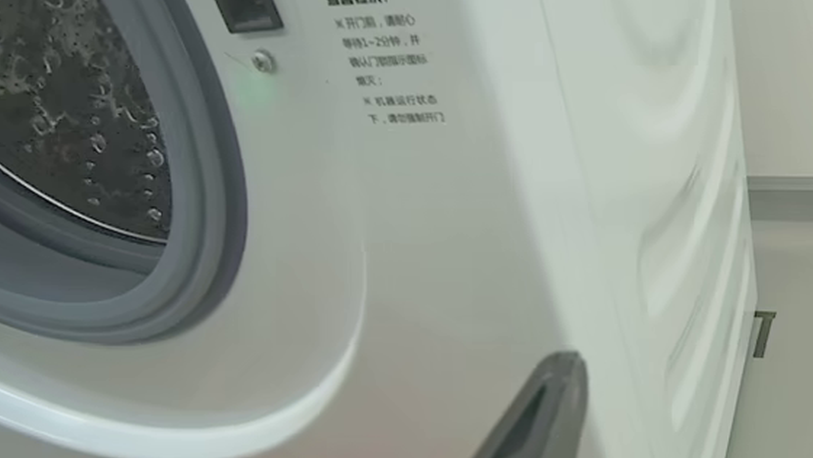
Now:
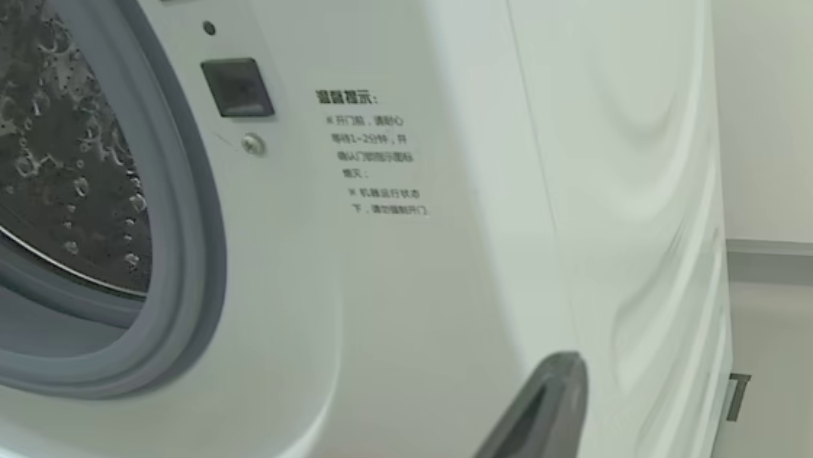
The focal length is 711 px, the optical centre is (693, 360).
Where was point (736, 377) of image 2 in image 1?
[761, 314]
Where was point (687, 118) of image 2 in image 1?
[702, 40]
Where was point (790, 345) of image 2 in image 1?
out of view
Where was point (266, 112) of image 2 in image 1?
[274, 25]
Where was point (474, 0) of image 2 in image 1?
out of view
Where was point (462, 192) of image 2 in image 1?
[478, 95]
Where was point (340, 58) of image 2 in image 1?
out of view
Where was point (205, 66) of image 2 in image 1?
out of view
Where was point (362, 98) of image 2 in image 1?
out of view
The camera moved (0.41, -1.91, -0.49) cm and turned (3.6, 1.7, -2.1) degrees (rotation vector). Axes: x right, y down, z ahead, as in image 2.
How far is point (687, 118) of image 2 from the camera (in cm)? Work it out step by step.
In image 1: (702, 40)
Lens distortion: small
Without the rotation = (702, 40) rotated by (-3.6, -1.7, 2.1) degrees = (692, 92)
Parallax in y = 92 - 118 = -26 px
Pixels from centre = 92 - 360 = -268 px
Depth = (focal length × move down - pixels from centre × move ahead) / parallax = (711 × (-1.91) - (-268) × (-0.49)) / (-26) = (-1358.01 - 131.32) / (-26) = -1489.33 / (-26) = 57.3 cm
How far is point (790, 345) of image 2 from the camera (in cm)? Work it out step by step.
In image 1: out of view, so can't triangulate
Depth ≈ 94.5 cm
